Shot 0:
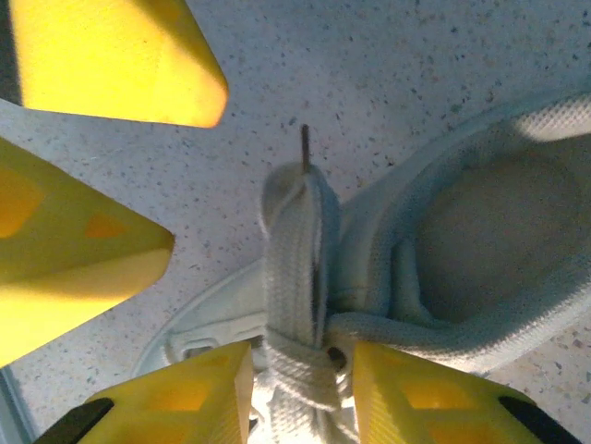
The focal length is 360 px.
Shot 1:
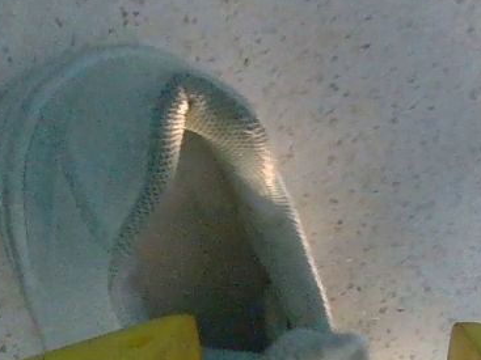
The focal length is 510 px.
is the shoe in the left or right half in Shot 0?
right

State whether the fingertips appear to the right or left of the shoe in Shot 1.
right

